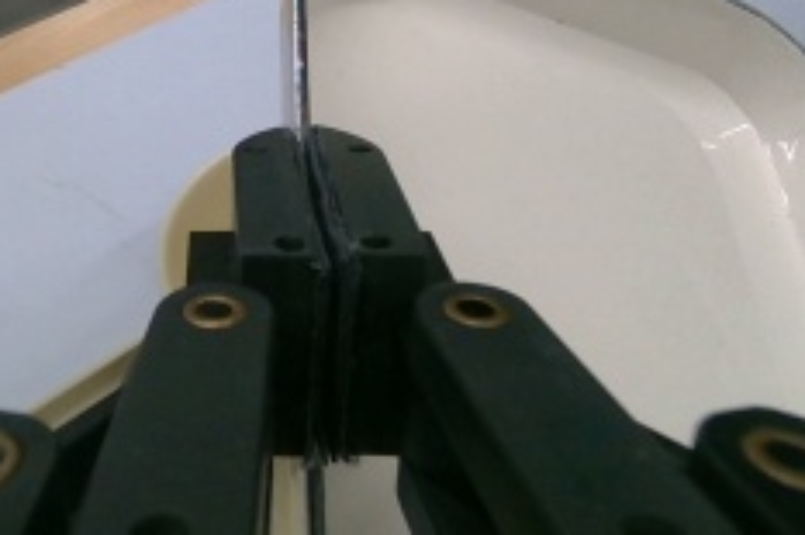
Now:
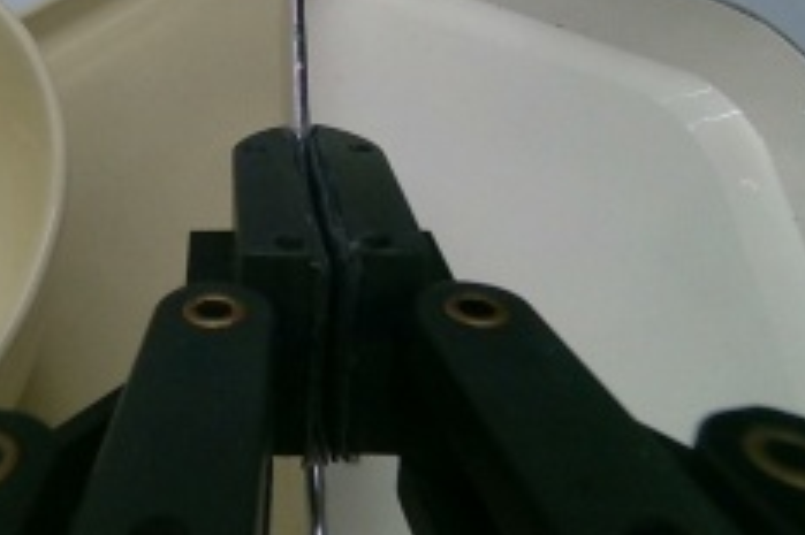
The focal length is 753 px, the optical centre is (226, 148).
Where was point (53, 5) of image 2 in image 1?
hidden
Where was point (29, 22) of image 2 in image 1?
hidden
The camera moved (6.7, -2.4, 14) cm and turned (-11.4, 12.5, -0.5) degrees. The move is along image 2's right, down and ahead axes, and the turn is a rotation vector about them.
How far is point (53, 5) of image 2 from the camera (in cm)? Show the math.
Match in image 1: hidden, so can't triangulate
Depth by eye ≈ 21.6 cm
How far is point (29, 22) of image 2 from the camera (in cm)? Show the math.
Match in image 1: hidden, so can't triangulate
Depth by eye ≈ 21.2 cm
